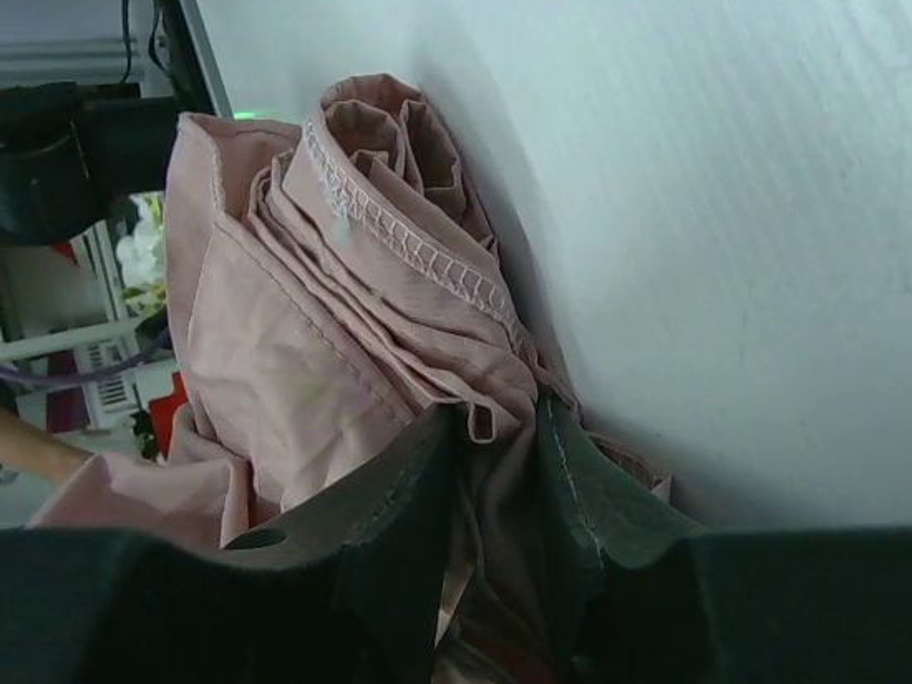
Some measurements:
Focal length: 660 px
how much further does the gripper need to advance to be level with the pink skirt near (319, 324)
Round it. 2 cm.
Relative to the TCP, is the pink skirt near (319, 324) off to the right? No.
